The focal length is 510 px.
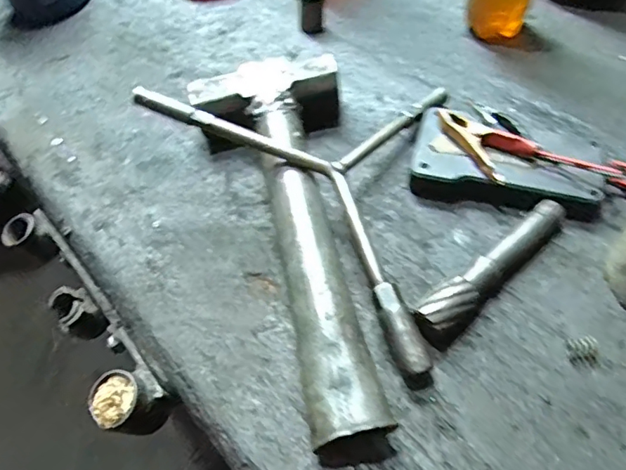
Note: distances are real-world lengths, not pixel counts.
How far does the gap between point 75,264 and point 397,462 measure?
241mm

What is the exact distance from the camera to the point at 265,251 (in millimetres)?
328

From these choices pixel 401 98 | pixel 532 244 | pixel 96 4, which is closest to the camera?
pixel 532 244

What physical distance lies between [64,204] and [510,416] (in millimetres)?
316

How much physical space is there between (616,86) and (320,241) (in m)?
0.292

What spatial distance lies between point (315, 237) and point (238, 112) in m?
0.129

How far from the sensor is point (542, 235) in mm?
304

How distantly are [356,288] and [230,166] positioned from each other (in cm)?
14.2

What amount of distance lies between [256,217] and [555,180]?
0.638 feet

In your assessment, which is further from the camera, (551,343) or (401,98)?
(401,98)

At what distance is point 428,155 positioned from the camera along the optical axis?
33.9 centimetres

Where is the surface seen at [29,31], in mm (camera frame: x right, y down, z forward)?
(-297, -212, 520)

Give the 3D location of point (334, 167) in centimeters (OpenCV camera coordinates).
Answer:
(1.3, -4.2, 31.6)

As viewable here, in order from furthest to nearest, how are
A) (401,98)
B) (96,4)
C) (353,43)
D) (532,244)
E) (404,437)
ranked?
(96,4), (353,43), (401,98), (532,244), (404,437)

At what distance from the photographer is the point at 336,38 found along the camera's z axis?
0.461 meters

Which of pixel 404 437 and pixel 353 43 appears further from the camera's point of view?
pixel 353 43

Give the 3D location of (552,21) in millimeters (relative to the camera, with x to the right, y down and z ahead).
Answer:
(217, -194, 453)

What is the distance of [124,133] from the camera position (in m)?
0.411

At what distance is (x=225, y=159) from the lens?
0.388 meters

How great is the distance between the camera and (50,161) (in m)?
0.391

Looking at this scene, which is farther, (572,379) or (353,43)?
(353,43)

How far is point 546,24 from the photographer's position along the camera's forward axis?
17.70 inches

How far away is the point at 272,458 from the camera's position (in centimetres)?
25.3
